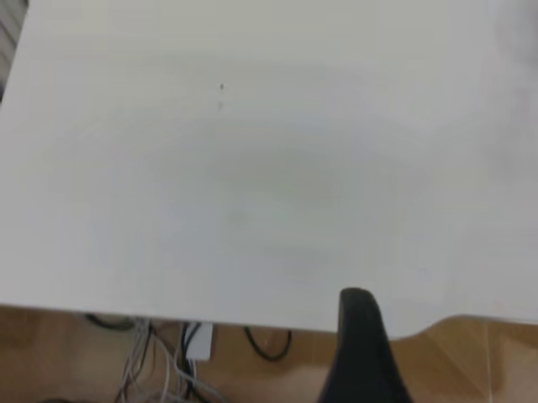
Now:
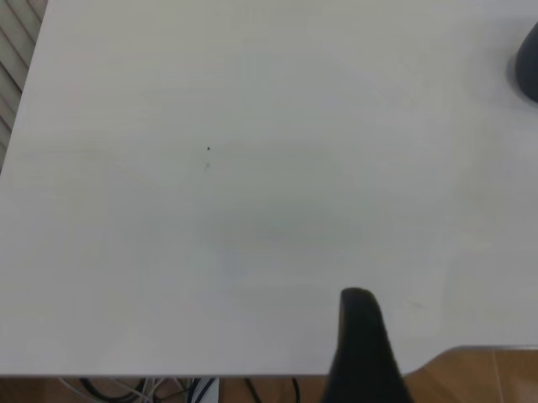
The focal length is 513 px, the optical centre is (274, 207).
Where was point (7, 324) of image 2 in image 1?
[9, 255]
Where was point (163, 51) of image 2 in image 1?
out of view
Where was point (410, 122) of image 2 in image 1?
[435, 79]
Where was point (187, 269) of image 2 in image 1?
[192, 215]
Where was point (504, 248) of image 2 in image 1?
[517, 219]
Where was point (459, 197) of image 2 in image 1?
[477, 164]
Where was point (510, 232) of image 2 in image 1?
[525, 204]
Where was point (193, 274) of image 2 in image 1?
[198, 221]
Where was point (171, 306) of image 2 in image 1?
[173, 251]
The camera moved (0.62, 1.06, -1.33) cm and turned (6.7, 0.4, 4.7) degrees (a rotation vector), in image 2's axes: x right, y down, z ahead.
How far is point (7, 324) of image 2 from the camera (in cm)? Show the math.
Same point in image 1: (9, 255)
Lens distortion: small
Corrected for the turn = (9, 255) rotated by (-6.7, -0.4, -4.7) degrees = (6, 339)
Disparity in y = 339 - 324 = 15 px
Pixels from centre = 339 - 207 = 132 px
Depth = (focal length × move down - pixels from centre × move ahead) / disparity = (513 × 1.06 - 132 × (-1.33)) / 15 = (543.78 - (-175.56)) / 15 = 719.34 / 15 = 48.0 cm
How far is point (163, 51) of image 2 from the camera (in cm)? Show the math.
Same point in image 1: out of view, so can't triangulate
Depth ≈ 61.1 cm
